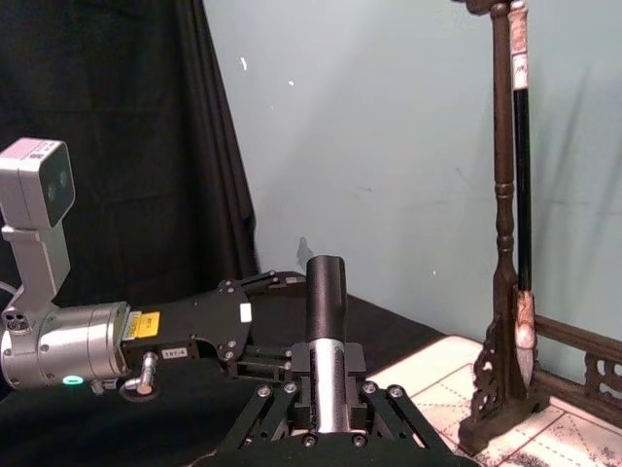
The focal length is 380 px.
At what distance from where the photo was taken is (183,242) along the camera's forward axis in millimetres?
913

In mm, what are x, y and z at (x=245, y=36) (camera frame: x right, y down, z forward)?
(-134, -418, 806)

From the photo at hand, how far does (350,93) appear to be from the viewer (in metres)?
0.564

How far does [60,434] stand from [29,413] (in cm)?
8.7

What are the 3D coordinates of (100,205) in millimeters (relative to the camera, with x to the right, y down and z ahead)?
(-438, -59, 800)

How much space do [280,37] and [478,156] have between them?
0.452 m

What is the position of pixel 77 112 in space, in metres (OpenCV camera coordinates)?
(-0.464, -0.243, 0.760)

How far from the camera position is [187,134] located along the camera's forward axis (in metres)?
0.897

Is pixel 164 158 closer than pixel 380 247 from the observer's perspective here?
No

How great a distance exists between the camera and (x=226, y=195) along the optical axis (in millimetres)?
907

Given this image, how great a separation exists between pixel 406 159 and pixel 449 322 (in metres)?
0.219

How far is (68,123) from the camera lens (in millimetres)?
752

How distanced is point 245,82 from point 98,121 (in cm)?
31.9

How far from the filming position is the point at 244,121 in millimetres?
906

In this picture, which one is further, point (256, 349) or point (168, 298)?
point (168, 298)

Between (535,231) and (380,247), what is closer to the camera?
(535,231)

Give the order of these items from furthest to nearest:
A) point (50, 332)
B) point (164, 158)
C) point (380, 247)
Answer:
point (164, 158) → point (380, 247) → point (50, 332)

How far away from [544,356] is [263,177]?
2.142ft

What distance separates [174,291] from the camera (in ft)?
2.985

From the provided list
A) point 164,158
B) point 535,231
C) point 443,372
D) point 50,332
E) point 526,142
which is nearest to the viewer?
point 526,142

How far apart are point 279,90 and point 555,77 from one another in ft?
1.671

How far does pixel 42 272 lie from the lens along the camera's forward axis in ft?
0.819

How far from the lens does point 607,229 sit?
0.318 m
